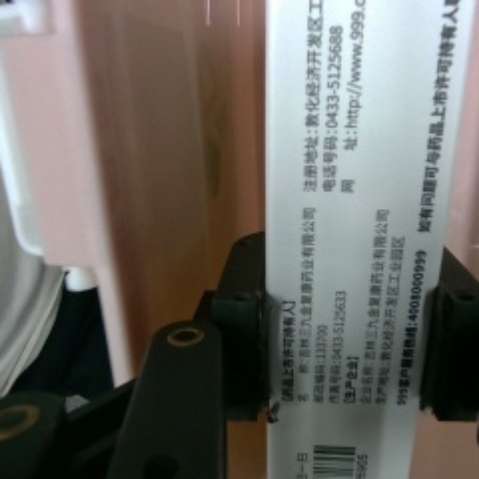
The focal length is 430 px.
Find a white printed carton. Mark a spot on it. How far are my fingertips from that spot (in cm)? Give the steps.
Where the fingertips would meet: at (328, 272), depth ≈ 11.2 cm
White printed carton: at (356, 180), depth ≈ 7.4 cm
Ahead = object depth - fingertip depth = 7.4 - 11.2 = -3.8 cm
Right of the fingertips ≈ 0.2 cm
Down from the fingertips ≈ -1.8 cm
Total distance = sqrt(ahead^2 + right^2 + down^2) = sqrt((-3.8)^2 + 0.2^2 + (-1.8)^2) = 4.2 cm
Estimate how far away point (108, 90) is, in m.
0.062
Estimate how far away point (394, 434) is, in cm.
9.0
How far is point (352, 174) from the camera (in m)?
0.073
